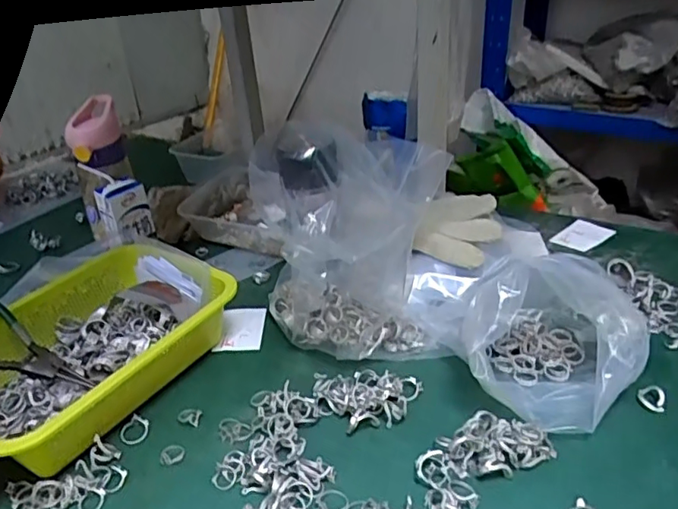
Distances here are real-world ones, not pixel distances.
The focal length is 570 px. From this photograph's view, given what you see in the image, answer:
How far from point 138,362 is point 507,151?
1392mm

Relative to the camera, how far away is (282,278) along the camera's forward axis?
0.648 metres

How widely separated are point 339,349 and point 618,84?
4.827ft

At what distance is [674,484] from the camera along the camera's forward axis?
0.433 meters

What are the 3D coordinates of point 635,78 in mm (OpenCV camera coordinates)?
(869, -516, 1675)

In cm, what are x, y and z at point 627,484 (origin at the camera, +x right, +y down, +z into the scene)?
(21.9, 17.4, 43.3)

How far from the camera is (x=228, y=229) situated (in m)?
0.826

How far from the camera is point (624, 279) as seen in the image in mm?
645

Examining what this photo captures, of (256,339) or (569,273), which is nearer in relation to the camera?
(569,273)

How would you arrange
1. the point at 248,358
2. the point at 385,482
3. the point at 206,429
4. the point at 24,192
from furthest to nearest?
1. the point at 24,192
2. the point at 248,358
3. the point at 206,429
4. the point at 385,482

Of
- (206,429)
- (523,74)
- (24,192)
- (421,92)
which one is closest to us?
(206,429)

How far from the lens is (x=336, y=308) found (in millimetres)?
634

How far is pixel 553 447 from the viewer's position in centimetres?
46.6

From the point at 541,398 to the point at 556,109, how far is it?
160.6 cm

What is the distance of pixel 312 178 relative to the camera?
603 mm

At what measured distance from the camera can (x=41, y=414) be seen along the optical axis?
1.764 ft

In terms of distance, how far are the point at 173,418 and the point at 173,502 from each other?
0.299 ft

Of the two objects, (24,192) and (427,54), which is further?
(24,192)

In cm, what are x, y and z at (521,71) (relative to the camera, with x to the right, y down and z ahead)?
(64.9, -65.0, 202.6)

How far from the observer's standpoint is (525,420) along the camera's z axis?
1.546 feet

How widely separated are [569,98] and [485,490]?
1.681 metres

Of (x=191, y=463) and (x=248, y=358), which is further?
(x=248, y=358)

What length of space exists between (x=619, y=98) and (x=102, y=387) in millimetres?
1686
